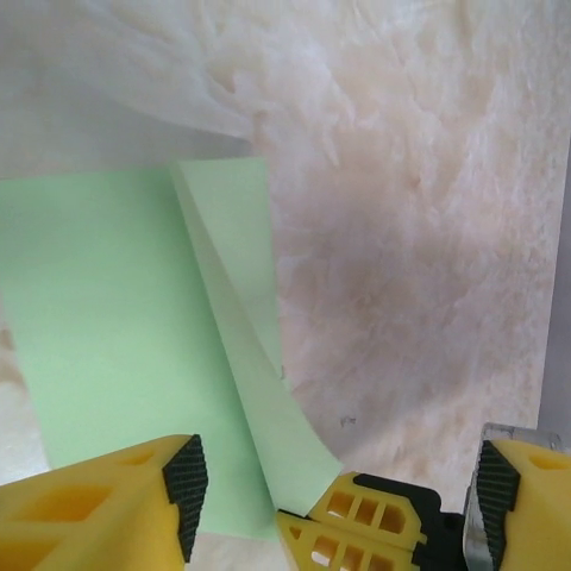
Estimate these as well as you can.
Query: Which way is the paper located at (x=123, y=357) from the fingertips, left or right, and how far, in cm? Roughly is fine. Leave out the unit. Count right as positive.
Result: -8
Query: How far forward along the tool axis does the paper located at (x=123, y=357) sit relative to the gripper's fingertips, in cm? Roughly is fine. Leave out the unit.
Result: 6
